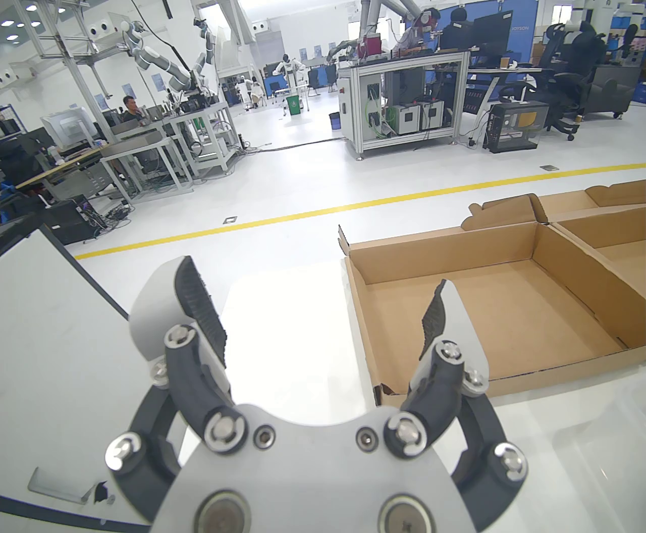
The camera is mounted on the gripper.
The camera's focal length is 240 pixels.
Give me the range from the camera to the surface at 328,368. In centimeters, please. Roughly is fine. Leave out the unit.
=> 32
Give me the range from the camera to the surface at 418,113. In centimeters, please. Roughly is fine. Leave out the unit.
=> 263
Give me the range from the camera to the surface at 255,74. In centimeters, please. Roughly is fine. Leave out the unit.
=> 599
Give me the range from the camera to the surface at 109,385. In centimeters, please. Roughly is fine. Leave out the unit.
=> 47
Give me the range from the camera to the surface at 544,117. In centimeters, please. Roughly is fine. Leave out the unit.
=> 224
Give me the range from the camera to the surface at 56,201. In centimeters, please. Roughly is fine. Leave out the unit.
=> 249
